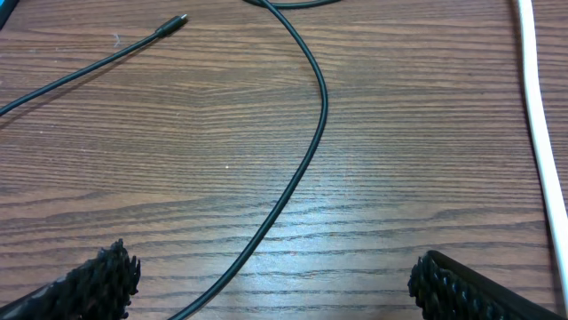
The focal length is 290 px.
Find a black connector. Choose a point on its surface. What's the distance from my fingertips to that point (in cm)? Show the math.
Where the fingertips would meet: pixel (280, 264), depth ≈ 9.5 cm
Black connector: pixel (170, 27), depth ≈ 26.0 cm
Ahead = object depth − fingertip depth = 26.0 − 9.5 = 16.5 cm
Right of the fingertips ≈ -10.0 cm
Down from the fingertips ≈ -15.4 cm
Straight-line distance = √(ahead² + right² + down²) = √(16.5² + (-10.0)² + (-15.4)²) = 24.7 cm
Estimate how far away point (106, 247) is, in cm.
18.4
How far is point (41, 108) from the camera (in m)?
0.238
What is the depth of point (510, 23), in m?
0.236
